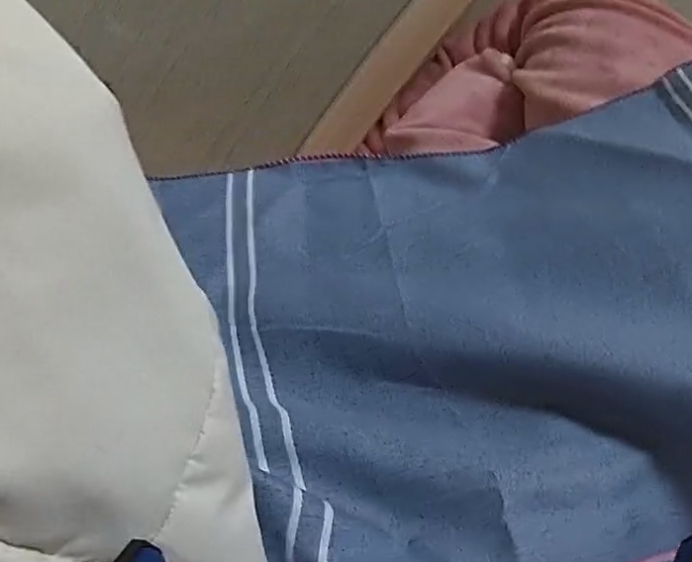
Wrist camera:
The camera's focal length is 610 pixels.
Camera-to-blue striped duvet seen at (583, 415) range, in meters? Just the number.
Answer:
0.254
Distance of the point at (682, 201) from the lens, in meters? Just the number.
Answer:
0.296
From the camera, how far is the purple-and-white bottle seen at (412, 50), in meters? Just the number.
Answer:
Not in this picture
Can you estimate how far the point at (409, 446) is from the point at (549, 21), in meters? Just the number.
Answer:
0.411
